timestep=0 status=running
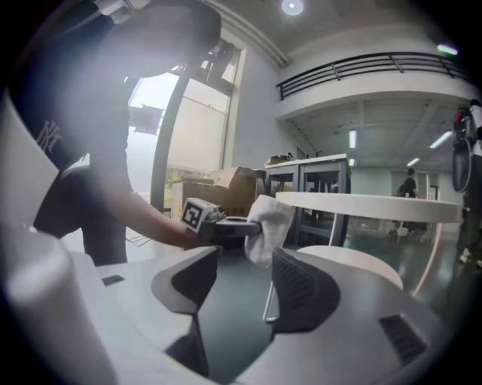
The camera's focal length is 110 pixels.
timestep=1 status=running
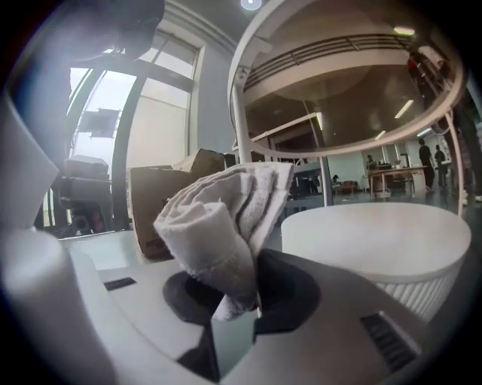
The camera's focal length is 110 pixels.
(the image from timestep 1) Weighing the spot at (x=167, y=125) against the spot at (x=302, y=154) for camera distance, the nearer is the spot at (x=302, y=154).
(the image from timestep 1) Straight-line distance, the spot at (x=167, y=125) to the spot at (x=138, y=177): five feet.
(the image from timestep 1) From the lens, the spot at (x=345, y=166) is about seventeen feet away.
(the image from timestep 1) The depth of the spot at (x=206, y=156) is three feet.
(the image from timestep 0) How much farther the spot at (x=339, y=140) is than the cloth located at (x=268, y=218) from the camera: ten feet.
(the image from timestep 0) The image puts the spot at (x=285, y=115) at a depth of eight feet.
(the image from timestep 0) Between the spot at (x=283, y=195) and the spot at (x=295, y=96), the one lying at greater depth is the spot at (x=295, y=96).
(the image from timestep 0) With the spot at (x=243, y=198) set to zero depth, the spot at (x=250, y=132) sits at three feet.
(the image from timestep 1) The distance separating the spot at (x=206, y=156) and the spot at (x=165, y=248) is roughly two feet.
